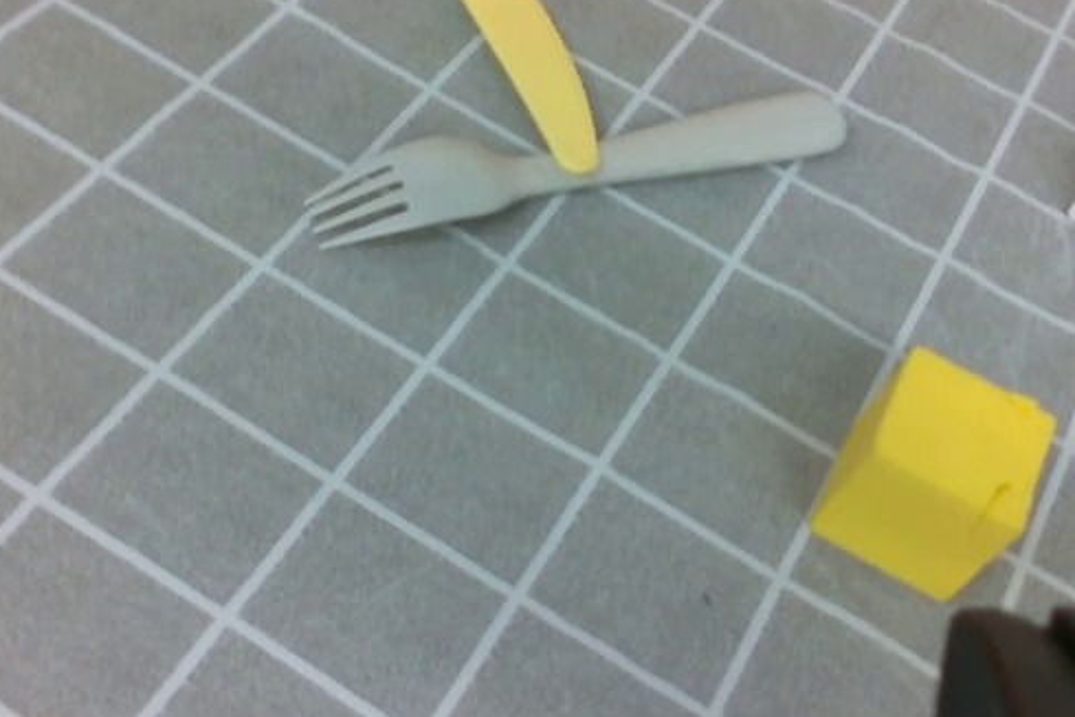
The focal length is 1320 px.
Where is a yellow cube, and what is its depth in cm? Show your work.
Location: (937, 471)
Edges: (890, 575), (987, 380)
Size in pixels = sqrt((987 - 890)**2 + (575 - 380)**2) = 218 px
Actual size ~ 5.0 cm
Distance = focal length * actual size / size in pixels = 1320 * 5.0 / 218 = 30.3 cm
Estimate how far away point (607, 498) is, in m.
0.305
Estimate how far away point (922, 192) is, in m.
0.379
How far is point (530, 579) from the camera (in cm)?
29.0
